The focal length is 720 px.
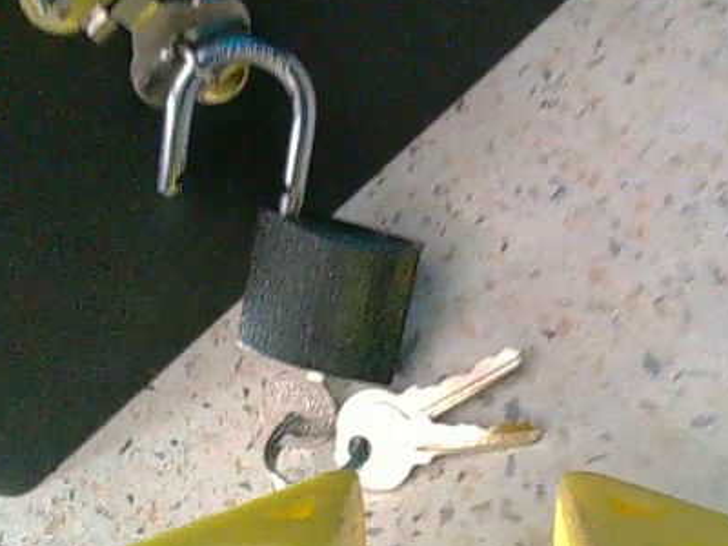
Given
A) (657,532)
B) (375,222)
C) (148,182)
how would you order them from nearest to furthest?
(657,532)
(148,182)
(375,222)

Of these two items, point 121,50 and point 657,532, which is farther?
point 121,50

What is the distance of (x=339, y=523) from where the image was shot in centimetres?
7.9

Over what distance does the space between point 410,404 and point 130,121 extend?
0.074 metres

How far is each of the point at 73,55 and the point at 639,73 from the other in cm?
10.6

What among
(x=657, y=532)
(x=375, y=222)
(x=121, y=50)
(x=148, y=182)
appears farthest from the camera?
(x=375, y=222)

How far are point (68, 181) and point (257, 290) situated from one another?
3.8 cm

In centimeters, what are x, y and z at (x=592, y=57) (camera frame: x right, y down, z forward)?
(5.0, -4.7, 14.9)

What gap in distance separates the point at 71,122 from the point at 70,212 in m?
0.019

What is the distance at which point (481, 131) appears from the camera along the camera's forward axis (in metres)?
0.157

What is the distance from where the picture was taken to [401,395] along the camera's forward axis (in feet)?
0.469

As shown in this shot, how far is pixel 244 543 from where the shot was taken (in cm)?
7.5

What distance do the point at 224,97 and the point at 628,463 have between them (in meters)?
0.095

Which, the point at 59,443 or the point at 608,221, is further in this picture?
the point at 59,443

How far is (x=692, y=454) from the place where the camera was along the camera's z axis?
0.110 m

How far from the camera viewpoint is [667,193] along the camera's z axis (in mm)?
128

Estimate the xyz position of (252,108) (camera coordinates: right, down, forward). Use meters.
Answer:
(-0.021, -0.032, 0.139)

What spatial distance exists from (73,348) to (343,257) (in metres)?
0.068

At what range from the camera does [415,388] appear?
0.465ft

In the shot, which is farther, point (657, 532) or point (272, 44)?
point (272, 44)

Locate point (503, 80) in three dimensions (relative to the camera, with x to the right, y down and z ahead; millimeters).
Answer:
(32, -44, 159)

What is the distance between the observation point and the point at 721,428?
11.0 cm

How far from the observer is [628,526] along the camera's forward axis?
72mm
